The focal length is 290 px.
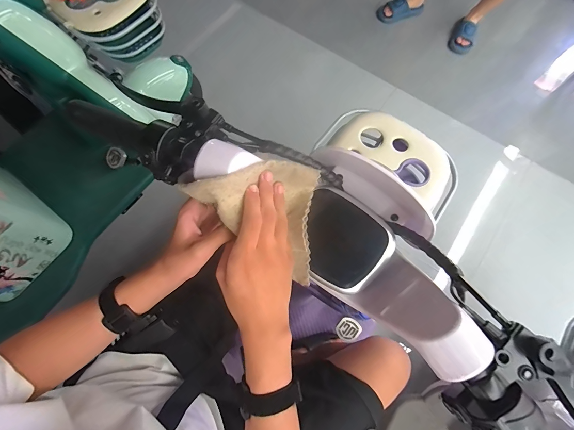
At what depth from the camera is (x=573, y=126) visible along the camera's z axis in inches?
75.79

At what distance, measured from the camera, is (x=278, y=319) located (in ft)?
1.040

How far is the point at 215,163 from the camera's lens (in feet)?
0.996

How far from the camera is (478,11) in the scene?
181.1 cm

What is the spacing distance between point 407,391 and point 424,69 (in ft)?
6.596

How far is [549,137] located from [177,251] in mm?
2639

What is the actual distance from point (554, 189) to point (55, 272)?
2437mm

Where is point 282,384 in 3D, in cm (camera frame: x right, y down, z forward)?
(-0.5, 18.2, 30.9)

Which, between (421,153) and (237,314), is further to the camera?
(421,153)

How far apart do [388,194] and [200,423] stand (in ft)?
1.417

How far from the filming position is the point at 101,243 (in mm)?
1152

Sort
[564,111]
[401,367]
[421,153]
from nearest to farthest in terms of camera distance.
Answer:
[401,367]
[421,153]
[564,111]

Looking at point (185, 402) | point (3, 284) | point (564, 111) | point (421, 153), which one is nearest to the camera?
point (185, 402)

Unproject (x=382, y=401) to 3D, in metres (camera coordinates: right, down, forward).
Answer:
(0.163, 0.319, 0.493)

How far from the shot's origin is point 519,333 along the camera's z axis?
0.841ft

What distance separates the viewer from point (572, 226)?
1506 millimetres

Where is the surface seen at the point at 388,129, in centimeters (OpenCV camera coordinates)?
(25.5, -21.6, 72.4)

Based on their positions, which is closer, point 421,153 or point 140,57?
point 421,153

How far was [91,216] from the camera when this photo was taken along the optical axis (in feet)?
3.772

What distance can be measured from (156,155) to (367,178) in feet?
0.857

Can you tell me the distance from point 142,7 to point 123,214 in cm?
74.2

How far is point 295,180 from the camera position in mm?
345

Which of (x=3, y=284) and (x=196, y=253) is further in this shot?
(x=3, y=284)
